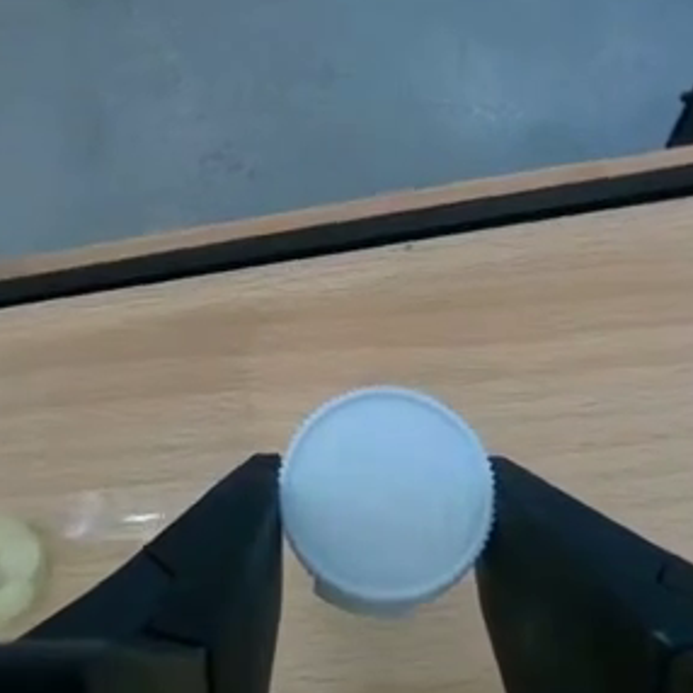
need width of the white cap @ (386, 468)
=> 1.0 inches
